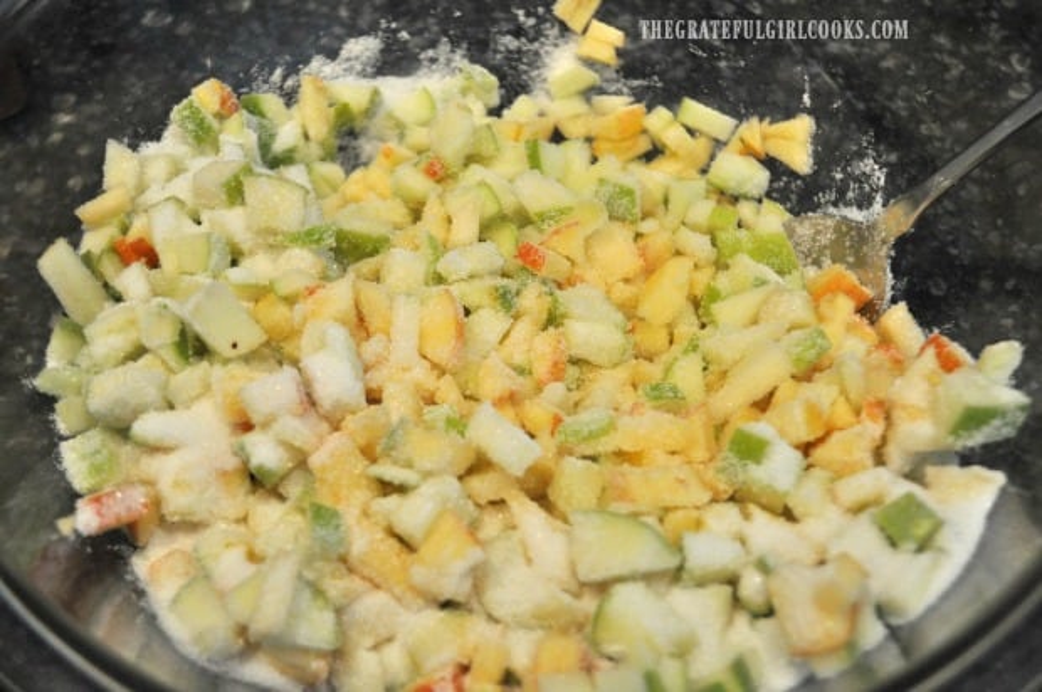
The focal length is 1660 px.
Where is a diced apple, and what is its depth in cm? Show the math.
Location: (501, 440)
Edge pixels: (471, 415), (531, 464)
Size in pixels = √((531 − 471)² + (464 − 415)²) = 77 px
Physical size ≈ 1.6 cm
Depth = focal length × physical size ÷ size in pixels = 1660 × 1.6 ÷ 77 = 34.5 cm
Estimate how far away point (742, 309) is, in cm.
37.4
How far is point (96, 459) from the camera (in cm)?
35.1
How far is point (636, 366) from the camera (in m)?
0.370
